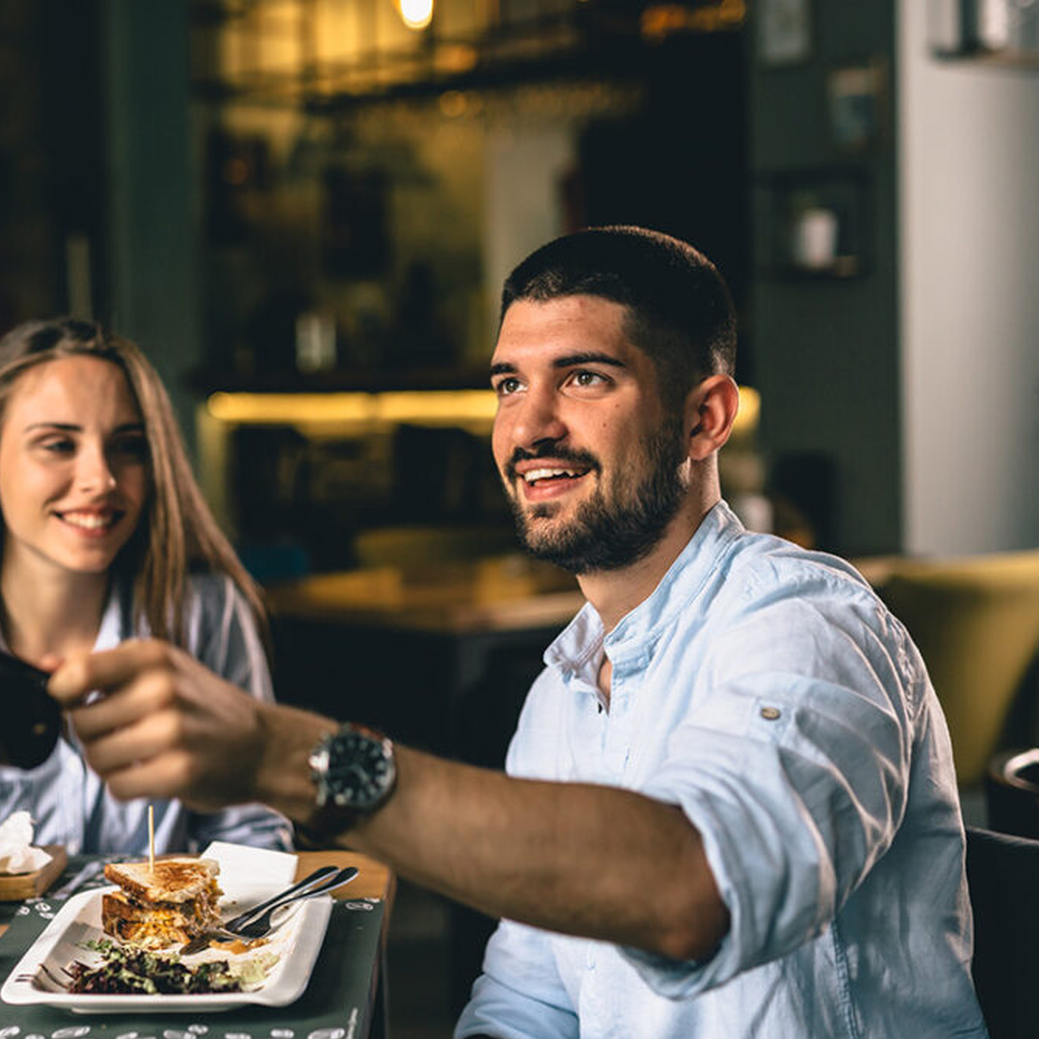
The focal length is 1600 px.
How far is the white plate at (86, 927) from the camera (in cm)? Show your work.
Endpoints: (28, 948), (317, 961)
True size ≈ 26.8 cm
Apparent size = √((317 − 28)² + (961 − 948)²) = 289 px
Depth = focal length × true size / apparent size = 1600 × 26.8 / 289 = 148.4 cm
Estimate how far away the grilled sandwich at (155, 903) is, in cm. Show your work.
Endpoints: (102, 896), (222, 896)
True size ≈ 11.9 cm
Apparent size = 222 − 102 = 120 px
Depth = focal length × true size / apparent size = 1600 × 11.9 / 120 = 158.7 cm
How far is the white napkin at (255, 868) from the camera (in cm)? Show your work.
Endpoints: (201, 856), (296, 870)
True size ≈ 10.6 cm
Apparent size = √((296 − 201)² + (870 − 856)²) = 96 px
Depth = focal length × true size / apparent size = 1600 × 10.6 / 96 = 176.7 cm
